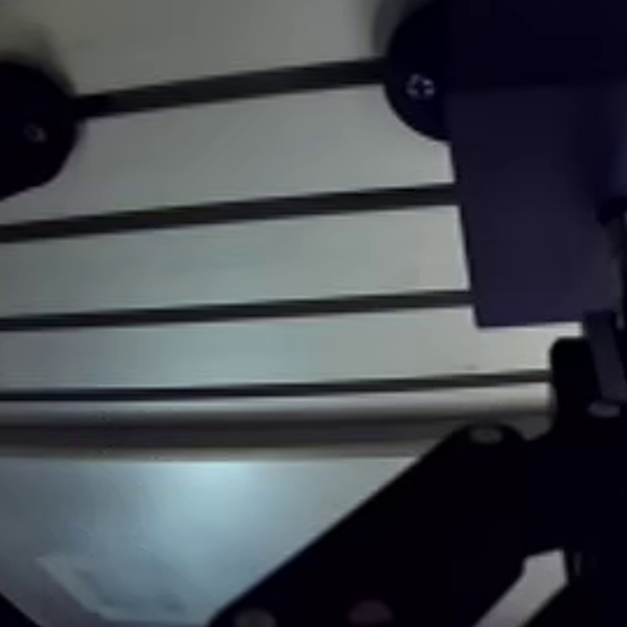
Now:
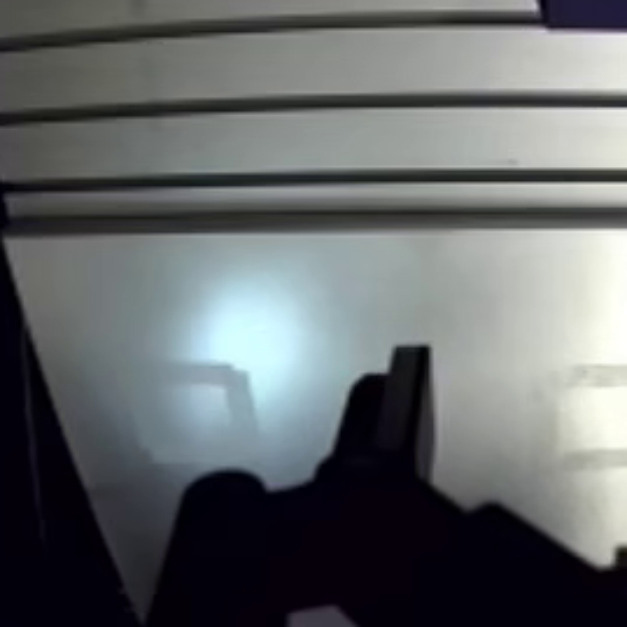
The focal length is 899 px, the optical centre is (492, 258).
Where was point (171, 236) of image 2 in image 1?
[36, 459]
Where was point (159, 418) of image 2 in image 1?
[96, 591]
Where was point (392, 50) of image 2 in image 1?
[255, 248]
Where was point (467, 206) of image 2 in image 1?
[414, 413]
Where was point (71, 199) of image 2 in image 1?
out of view
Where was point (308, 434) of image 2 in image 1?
hidden
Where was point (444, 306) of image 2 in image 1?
hidden
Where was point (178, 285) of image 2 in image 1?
[66, 497]
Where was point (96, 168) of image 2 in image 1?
out of view
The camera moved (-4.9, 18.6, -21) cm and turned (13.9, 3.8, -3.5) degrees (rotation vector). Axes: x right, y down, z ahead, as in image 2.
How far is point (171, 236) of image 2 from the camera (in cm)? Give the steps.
Same point in image 1: (36, 459)
Lens distortion: too large to triangulate
Depth ≈ 55.0 cm
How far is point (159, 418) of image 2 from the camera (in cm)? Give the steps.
Same point in image 1: (96, 591)
Lens distortion: too large to triangulate
Depth ≈ 62.7 cm
